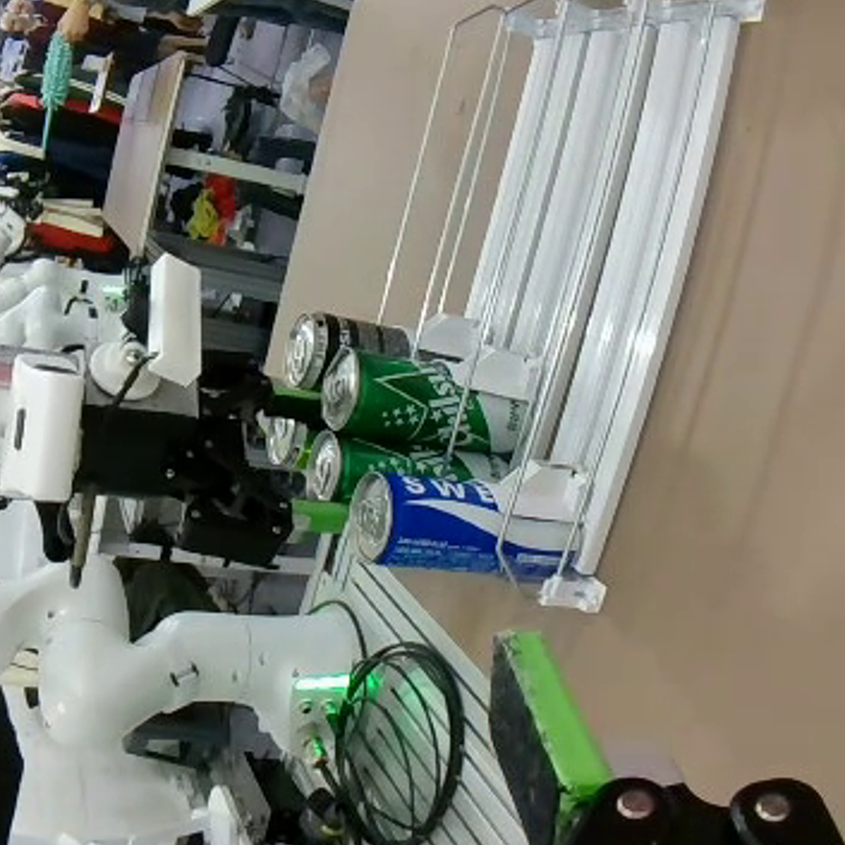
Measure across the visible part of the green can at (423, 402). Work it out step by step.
True span ≈ 5.3 cm
Endpoints: (417, 446), (429, 363)
Span in the image = √((429 - 417)² + (446 - 363)²) = 84 px
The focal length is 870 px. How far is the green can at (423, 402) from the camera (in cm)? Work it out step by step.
Distance = focal length · true span / span in the image = 870 · 5.3 / 84 = 54.9 cm
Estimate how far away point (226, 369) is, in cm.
55.8
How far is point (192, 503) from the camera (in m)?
0.511
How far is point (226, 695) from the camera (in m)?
1.014
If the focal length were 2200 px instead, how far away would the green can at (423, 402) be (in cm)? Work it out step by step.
Distance = focal length · true span / span in the image = 2200 · 5.3 / 84 = 138.8 cm
